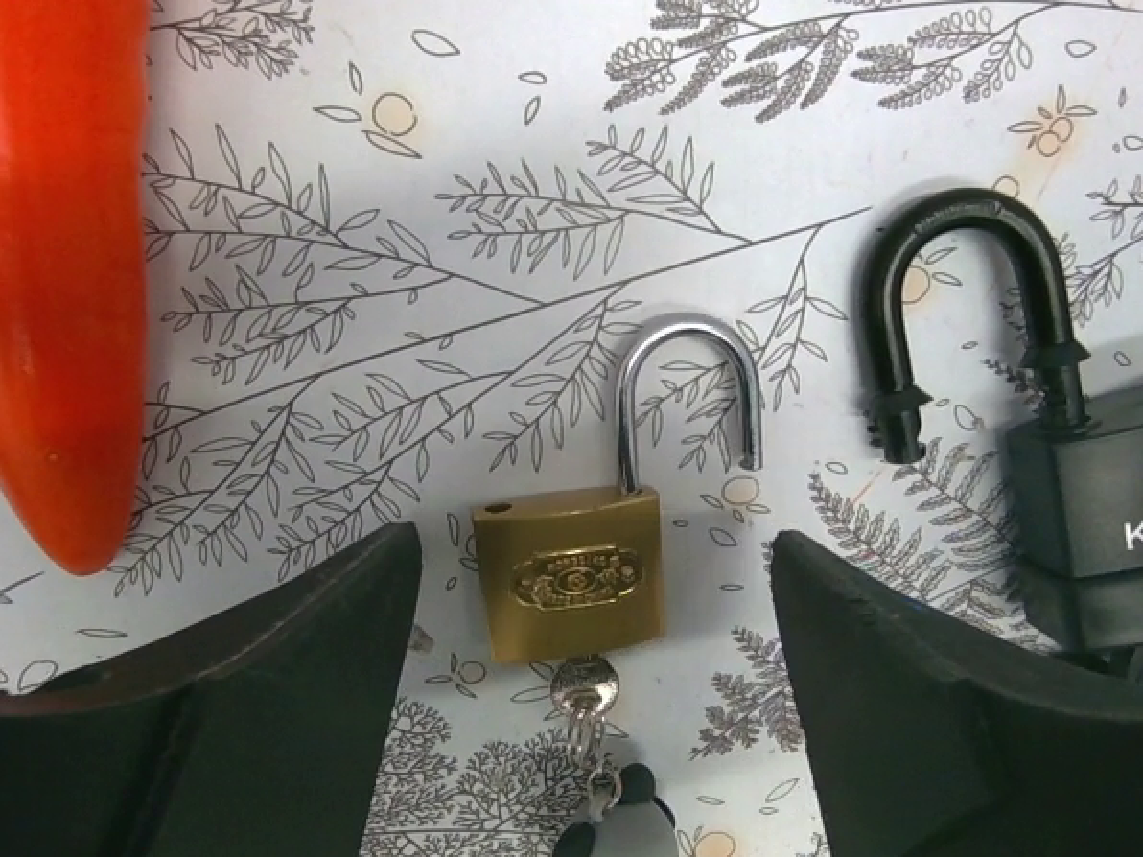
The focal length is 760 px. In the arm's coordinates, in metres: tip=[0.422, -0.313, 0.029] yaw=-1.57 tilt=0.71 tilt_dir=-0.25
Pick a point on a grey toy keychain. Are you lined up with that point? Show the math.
Grey toy keychain: pixel (616, 856)
Spot straight below the gripper: (591, 546)
Error right in the image ≈ 0.003 m
Error up in the image ≈ -0.065 m
Image right, in the arm's axes = (cos(yaw), sin(yaw)) = (cos(-1.57), sin(-1.57)) = (0.001, -1.000)
Image up, in the arm's axes = (-sin(yaw), cos(yaw)) = (1.000, 0.001)
Move = error right * image right + error up * image up = 0.003 * (0.001, -1.000) + (-0.065) * (1.000, 0.001) = (-0.065, -0.003) m
Goal = tip + move = (0.422, -0.313) + (-0.065, -0.003) = (0.357, -0.316) m
Distance to move = sqrt((-0.065)^2 + (-0.003)^2) = 0.065 m
Lined up (within 0.02 m)? 0.065 >= 0.02, so no
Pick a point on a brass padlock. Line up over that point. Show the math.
Brass padlock: pixel (568, 558)
Spot straight below the gripper: (591, 546)
Error right in the image ≈ -0.006 m
Error up in the image ≈ 0.000 m
Image right, in the arm's axes = (cos(yaw), sin(yaw)) = (cos(-1.57), sin(-1.57)) = (0.001, -1.000)
Image up, in the arm's axes = (-sin(yaw), cos(yaw)) = (1.000, 0.001)
Move = error right * image right + error up * image up = -0.006 * (0.001, -1.000) + 0.000 * (1.000, 0.001) = (0.000, 0.006) m
Goal = tip + move = (0.422, -0.313) + (0.000, 0.006) = (0.422, -0.307) m
Distance to move = sqrt(0.000^2 + 0.006^2) = 0.006 m
Lined up before moving (within 0.02 m)? 0.006 < 0.02, so yes
